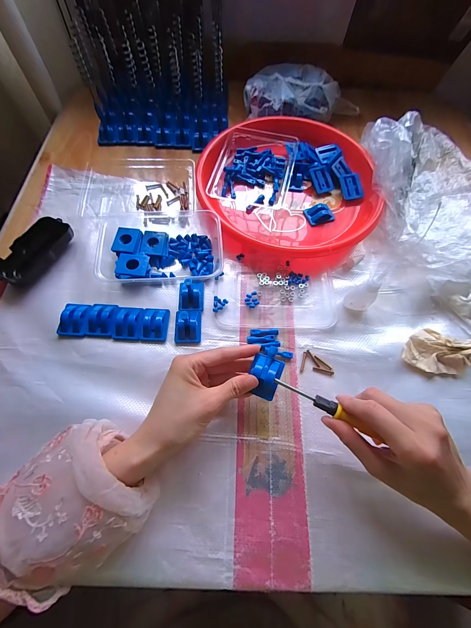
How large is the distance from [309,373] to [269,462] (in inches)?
4.47

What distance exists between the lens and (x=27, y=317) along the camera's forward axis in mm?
344

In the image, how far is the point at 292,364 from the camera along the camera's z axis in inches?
13.16

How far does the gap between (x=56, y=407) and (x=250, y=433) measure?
0.735 ft

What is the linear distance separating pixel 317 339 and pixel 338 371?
0.156 ft

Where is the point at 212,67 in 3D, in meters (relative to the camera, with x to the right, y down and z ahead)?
(-0.040, -0.439, 0.465)

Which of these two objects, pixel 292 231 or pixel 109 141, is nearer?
pixel 292 231

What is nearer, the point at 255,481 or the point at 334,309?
the point at 255,481

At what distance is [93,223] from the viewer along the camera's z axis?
41.2cm

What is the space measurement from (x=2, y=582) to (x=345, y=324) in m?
0.409

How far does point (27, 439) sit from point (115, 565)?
15.7 centimetres

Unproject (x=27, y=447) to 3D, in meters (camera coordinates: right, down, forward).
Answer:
(-0.226, 0.145, 0.284)

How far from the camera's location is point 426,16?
0.483 m

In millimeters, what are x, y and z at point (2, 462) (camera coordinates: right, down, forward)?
(-250, 159, 280)

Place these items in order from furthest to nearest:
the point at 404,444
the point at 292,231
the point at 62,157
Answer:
the point at 62,157
the point at 292,231
the point at 404,444

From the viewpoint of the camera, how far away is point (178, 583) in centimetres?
24.8

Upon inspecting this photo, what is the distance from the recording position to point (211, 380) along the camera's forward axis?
0.296 metres

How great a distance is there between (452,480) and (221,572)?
223 mm

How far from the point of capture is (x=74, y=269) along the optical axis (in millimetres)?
382

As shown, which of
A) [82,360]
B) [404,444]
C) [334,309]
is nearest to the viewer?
[404,444]

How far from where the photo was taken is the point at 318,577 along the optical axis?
0.250 meters

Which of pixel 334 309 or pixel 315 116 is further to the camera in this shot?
pixel 315 116

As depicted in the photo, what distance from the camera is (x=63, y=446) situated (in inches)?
8.97
